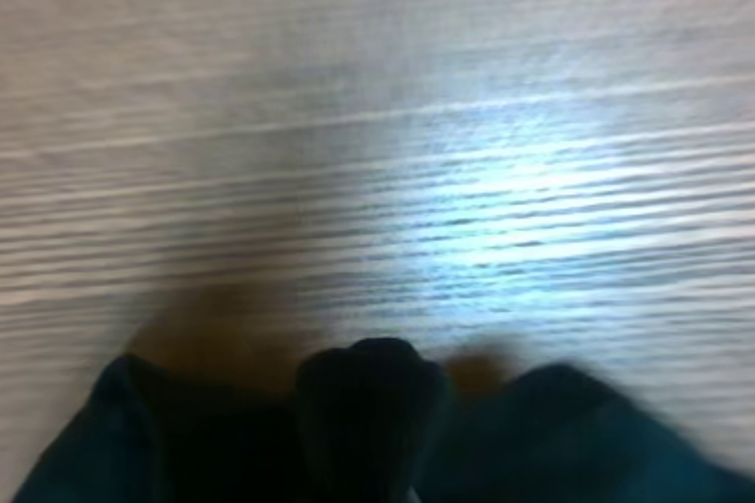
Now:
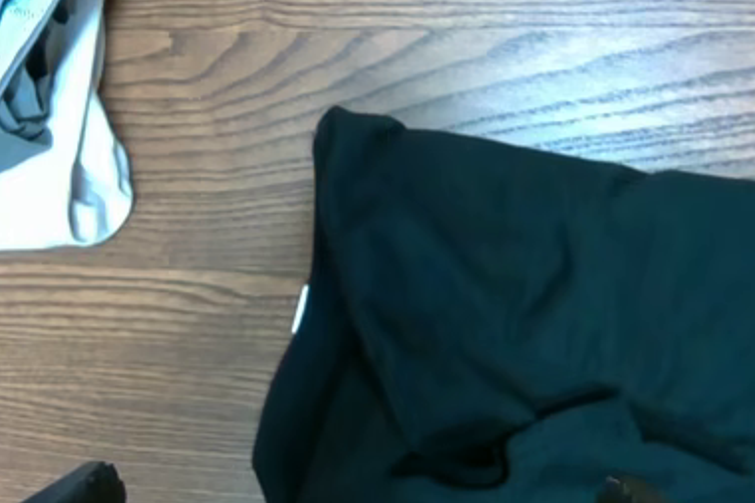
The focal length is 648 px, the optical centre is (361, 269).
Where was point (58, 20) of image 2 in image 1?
out of view
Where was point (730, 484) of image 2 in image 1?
out of view
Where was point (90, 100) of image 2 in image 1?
out of view
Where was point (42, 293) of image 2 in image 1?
out of view
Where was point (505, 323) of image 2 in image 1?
out of view
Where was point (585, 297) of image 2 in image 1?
out of view
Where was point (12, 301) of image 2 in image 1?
out of view
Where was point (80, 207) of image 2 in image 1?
out of view
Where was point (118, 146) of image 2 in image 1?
out of view
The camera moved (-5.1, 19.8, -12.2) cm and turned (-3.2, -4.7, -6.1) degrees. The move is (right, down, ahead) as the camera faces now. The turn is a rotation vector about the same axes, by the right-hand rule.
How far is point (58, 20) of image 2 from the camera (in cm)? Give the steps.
Match in image 1: out of view, so can't triangulate
Depth ≈ 29.3 cm
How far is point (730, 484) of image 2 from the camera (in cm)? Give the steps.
Match in image 1: out of view, so can't triangulate
Depth ≈ 29.5 cm
